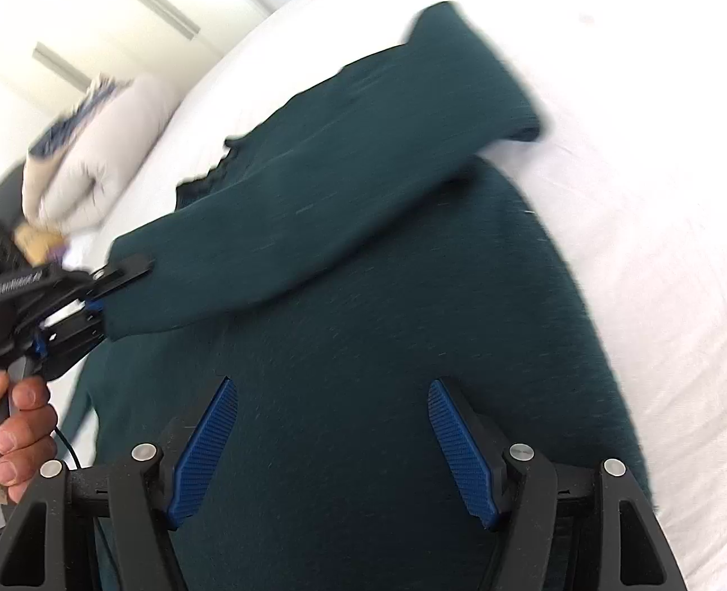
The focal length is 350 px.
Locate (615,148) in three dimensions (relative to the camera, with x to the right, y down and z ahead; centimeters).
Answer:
(12.9, -7.3, 13.0)

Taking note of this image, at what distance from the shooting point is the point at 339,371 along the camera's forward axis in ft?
0.537

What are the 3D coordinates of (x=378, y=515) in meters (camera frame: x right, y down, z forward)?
(0.008, 0.091, 0.124)

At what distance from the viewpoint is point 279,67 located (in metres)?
0.498

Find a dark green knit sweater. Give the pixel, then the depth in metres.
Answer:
[370, 380], 0.153 metres

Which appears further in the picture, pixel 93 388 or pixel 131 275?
pixel 93 388

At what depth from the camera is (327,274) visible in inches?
7.57

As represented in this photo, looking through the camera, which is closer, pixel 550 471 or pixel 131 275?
pixel 550 471

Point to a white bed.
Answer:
(680, 267)

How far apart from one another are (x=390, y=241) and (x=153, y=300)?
0.168 m

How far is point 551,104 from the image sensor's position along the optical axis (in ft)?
0.533

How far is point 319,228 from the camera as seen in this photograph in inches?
7.68

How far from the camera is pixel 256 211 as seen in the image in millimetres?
212

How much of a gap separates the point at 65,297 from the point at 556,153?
0.992 feet

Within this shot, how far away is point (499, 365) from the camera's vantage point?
0.412 feet

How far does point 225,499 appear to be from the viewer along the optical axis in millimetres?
167

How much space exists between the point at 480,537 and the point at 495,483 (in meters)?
0.057

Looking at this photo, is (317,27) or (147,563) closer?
(147,563)

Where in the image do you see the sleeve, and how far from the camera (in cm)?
[314,211], 19.8 cm
